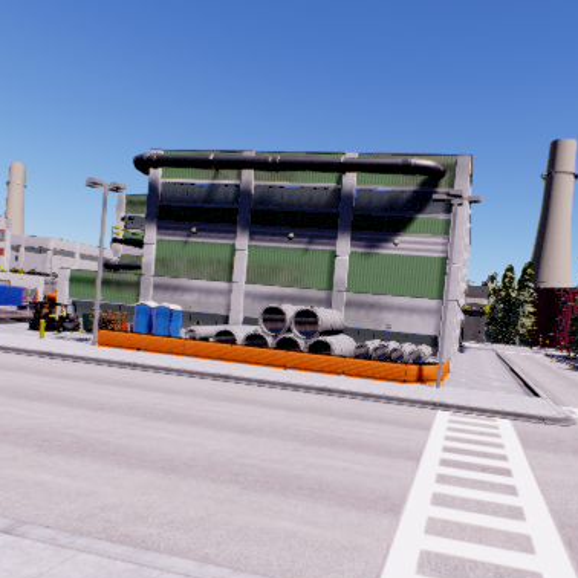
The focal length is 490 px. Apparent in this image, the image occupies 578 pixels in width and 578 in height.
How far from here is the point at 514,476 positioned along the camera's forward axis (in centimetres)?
1133

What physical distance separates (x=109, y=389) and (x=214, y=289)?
20.4m

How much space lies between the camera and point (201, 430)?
14.1m

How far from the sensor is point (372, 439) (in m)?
14.2

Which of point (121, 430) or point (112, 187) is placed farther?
point (112, 187)

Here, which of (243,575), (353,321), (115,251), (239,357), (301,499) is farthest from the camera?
(115,251)

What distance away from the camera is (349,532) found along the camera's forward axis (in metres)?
7.95

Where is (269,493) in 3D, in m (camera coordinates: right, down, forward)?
(-0.35, 4.09, 9.61)

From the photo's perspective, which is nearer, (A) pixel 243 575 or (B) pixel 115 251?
(A) pixel 243 575

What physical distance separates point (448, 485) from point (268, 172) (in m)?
30.2

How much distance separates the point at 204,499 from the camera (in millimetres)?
9185

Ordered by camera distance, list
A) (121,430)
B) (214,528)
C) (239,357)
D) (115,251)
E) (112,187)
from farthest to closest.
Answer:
(115,251) → (112,187) → (239,357) → (121,430) → (214,528)

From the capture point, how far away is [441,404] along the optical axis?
19807 millimetres

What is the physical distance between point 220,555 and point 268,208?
32.7 m

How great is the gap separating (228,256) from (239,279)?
2.08 meters

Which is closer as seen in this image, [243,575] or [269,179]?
[243,575]

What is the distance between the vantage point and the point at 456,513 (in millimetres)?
8931

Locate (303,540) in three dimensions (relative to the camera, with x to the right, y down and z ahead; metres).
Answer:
(0.25, 4.07, 7.64)

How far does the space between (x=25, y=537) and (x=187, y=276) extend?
3392 cm

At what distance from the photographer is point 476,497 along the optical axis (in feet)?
32.1

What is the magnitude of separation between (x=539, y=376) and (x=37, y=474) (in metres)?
36.1

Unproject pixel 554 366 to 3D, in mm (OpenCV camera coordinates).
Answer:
(28429, 8196, 48559)

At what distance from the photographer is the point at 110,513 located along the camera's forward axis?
8.46 meters
